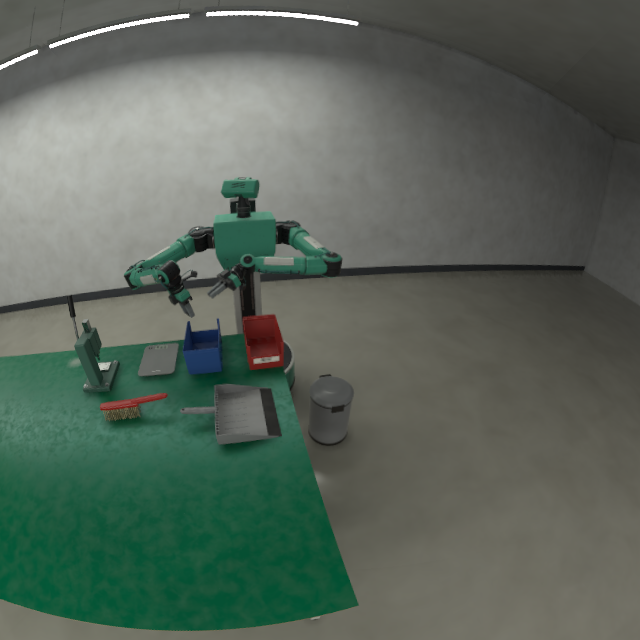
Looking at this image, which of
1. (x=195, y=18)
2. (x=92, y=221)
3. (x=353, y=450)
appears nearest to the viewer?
(x=353, y=450)

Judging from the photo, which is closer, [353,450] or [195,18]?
[353,450]

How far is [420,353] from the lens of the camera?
106.18 inches

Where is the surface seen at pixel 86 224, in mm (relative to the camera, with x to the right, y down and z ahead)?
(-2639, -1079, 2818)

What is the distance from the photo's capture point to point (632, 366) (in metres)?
2.51

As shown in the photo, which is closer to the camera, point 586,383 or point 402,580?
point 402,580

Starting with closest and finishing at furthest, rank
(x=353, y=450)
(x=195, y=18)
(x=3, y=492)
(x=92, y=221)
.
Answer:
1. (x=3, y=492)
2. (x=353, y=450)
3. (x=195, y=18)
4. (x=92, y=221)

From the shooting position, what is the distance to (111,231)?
296.3 cm

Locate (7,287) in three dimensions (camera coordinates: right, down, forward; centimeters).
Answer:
(-412.6, -42.9, 275.0)

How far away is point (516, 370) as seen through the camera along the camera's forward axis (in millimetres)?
2503

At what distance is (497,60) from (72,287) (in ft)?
20.19

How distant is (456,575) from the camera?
1101 millimetres

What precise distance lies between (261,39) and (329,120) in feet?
3.94

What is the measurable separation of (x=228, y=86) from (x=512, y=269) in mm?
5091

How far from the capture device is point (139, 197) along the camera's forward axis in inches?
113.66

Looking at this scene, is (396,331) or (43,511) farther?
(396,331)

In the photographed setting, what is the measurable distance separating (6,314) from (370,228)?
511.4 cm

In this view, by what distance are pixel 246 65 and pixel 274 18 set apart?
0.64 m

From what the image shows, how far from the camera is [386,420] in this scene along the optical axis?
203.1 cm

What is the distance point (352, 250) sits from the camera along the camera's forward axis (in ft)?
12.84

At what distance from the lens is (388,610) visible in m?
0.98

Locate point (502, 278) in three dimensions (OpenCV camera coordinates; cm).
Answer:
(288.7, -65.7, 445.1)

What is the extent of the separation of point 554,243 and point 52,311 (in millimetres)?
8153
